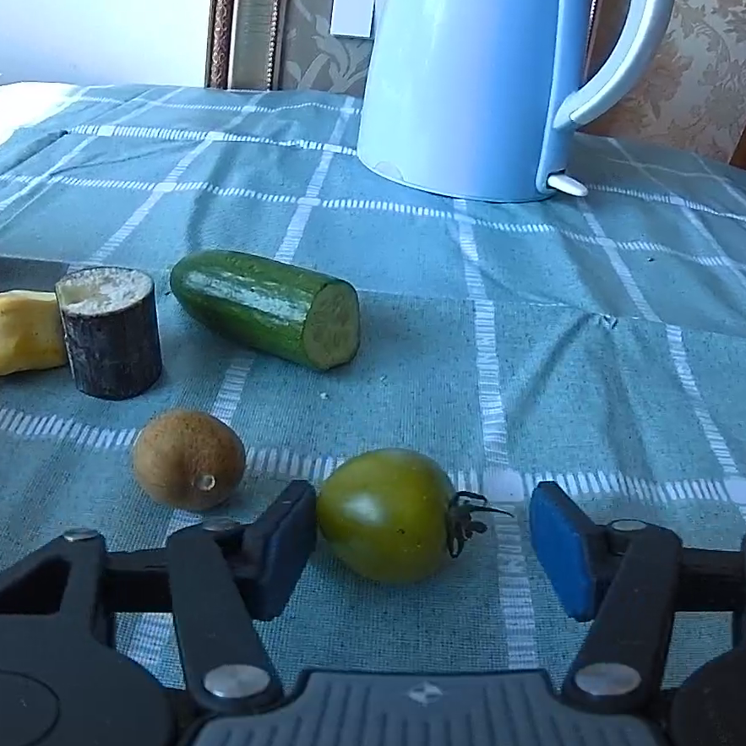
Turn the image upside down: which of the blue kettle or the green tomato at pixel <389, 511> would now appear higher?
The green tomato
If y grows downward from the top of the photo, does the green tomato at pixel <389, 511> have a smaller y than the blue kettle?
No
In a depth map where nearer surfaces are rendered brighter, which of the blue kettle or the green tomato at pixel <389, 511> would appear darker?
The blue kettle
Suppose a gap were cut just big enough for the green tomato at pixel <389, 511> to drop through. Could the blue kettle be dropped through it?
No
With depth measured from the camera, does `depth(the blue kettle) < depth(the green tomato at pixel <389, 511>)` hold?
No
